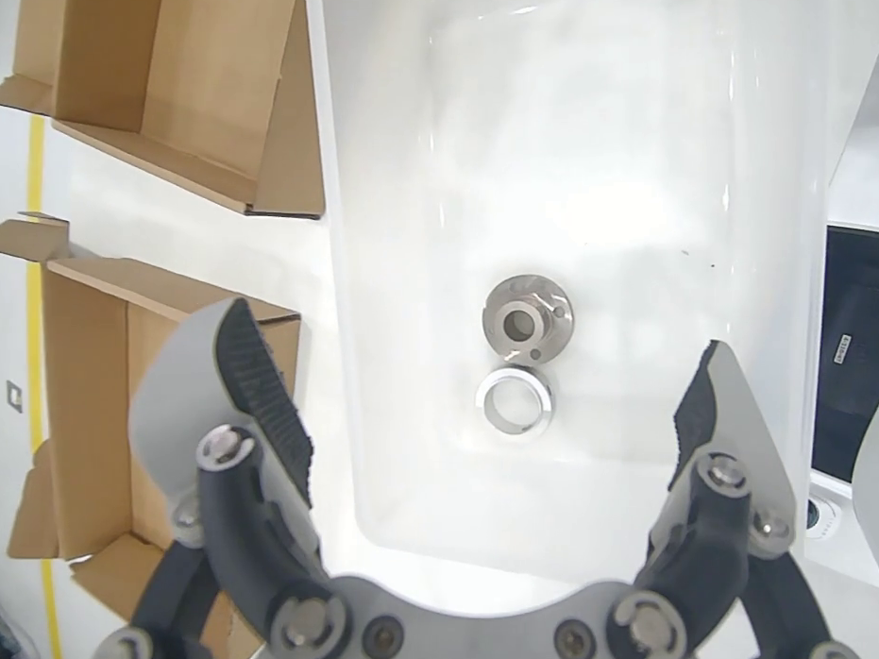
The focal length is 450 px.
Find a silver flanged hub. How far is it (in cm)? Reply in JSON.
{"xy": [528, 312], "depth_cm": 25.6}
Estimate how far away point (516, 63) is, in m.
0.258
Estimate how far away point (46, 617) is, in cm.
218.6
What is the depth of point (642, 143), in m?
0.243
